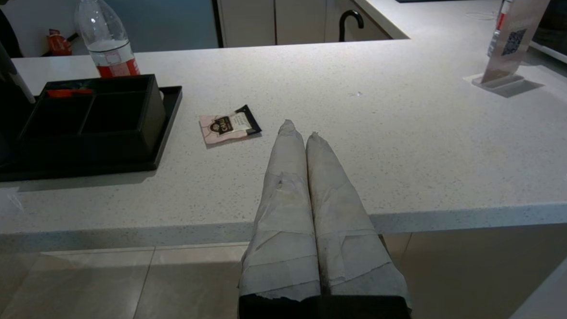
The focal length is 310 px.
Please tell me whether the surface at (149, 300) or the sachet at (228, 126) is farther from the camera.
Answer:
surface at (149, 300)
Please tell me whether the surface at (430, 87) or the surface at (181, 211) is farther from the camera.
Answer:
surface at (430, 87)
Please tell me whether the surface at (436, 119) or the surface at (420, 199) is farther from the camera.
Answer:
surface at (436, 119)
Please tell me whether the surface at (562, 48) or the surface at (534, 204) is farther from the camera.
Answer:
surface at (562, 48)
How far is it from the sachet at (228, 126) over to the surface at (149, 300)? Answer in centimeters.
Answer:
105.0
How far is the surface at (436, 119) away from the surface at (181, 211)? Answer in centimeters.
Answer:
43.5
